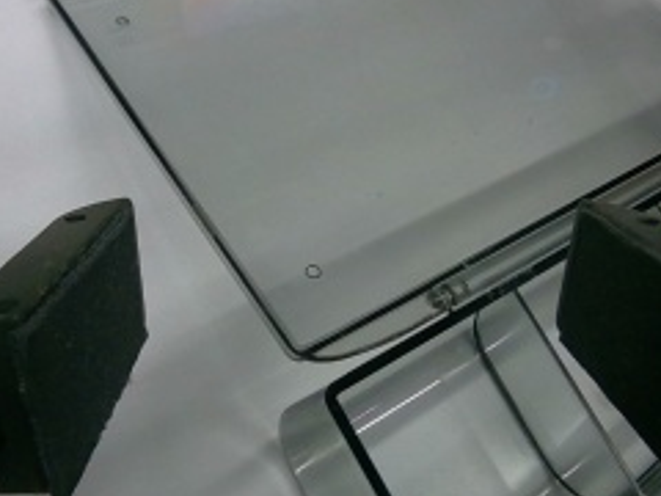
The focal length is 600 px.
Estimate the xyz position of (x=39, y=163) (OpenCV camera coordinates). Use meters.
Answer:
(-0.070, -0.020, 0.142)

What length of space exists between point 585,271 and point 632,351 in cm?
1.5

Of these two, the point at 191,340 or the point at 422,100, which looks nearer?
the point at 191,340

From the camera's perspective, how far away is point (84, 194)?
0.143m

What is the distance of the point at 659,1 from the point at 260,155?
0.197 meters

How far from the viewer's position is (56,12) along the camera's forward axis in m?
0.159

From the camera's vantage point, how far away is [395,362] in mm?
152

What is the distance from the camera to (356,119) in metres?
0.179

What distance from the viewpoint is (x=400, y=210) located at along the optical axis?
0.172 meters

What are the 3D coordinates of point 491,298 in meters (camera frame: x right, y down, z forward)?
(0.031, 0.010, 0.116)

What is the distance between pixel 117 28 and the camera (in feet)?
0.535

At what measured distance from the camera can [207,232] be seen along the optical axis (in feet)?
0.486

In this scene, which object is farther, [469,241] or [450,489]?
[469,241]

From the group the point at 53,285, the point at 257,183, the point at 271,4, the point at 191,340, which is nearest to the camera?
the point at 53,285

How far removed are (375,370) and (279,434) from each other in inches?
1.13

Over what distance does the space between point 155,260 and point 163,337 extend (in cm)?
1.9

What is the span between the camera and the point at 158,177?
15.1 centimetres
